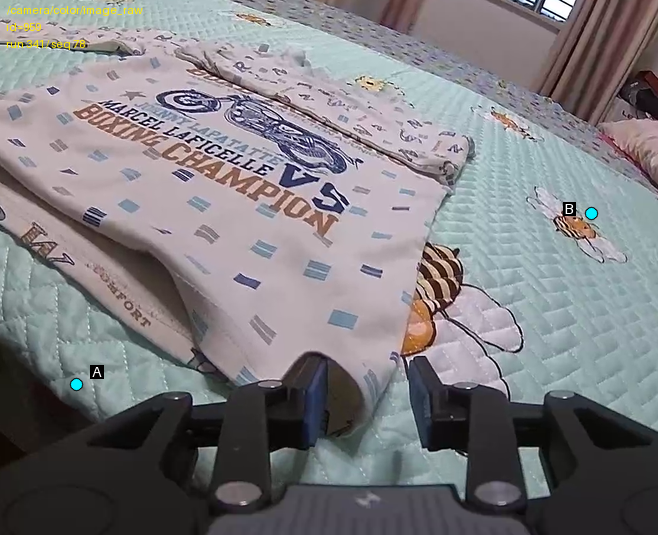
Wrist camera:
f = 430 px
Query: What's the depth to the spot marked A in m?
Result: 0.154
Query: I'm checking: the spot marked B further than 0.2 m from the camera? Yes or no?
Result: yes
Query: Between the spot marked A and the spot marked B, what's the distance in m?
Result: 0.585
